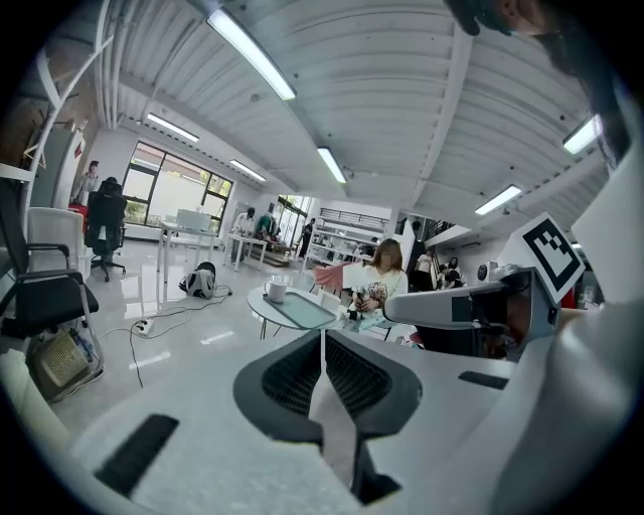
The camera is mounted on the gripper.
(1) So how far away from us is the cup in this picture, in m?
Solution: Looks like 0.69 m.
